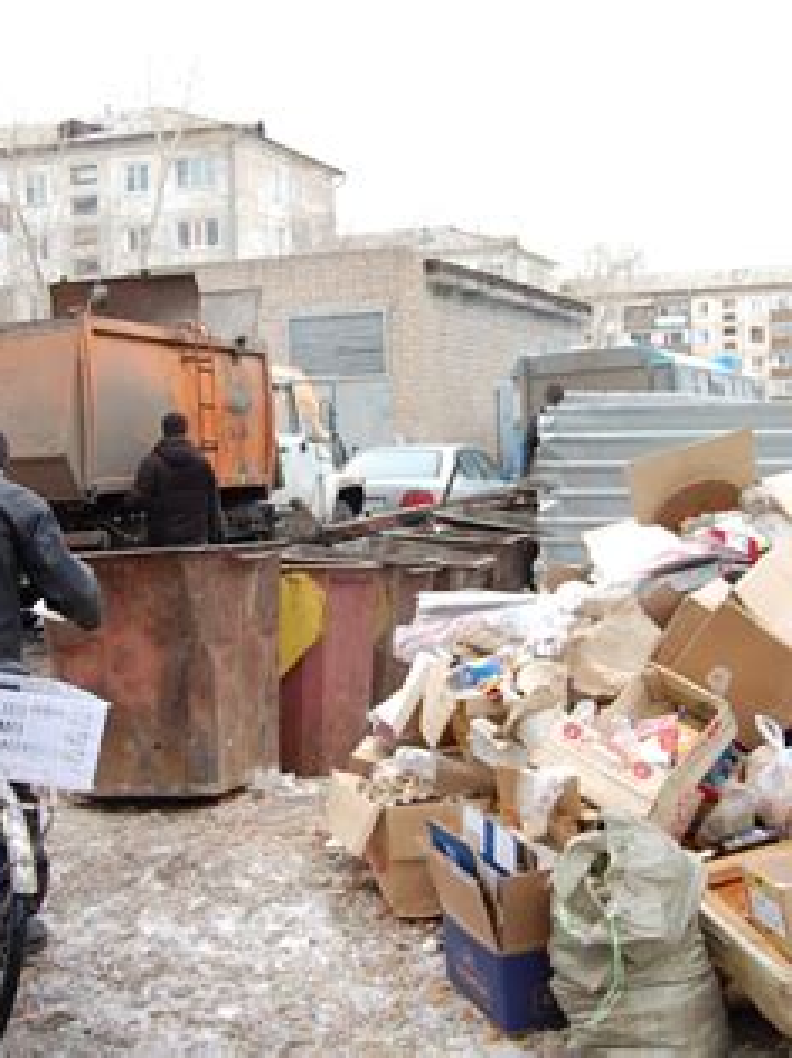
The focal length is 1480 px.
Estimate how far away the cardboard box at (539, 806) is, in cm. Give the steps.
Opposite edges: (496, 805), (583, 805)
Actual size ≈ 25.6 cm
Apparent size = 583 - 496 = 87 px
Depth = focal length × actual size / apparent size = 1480 × 25.6 / 87 = 435.5 cm
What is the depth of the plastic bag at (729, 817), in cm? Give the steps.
Opposite edges: (744, 783), (703, 848)
Actual size ≈ 22.8 cm
Apparent size = √((744 - 703)² + (848 - 783)²) = 77 px
Depth = focal length × actual size / apparent size = 1480 × 22.8 / 77 = 438.2 cm
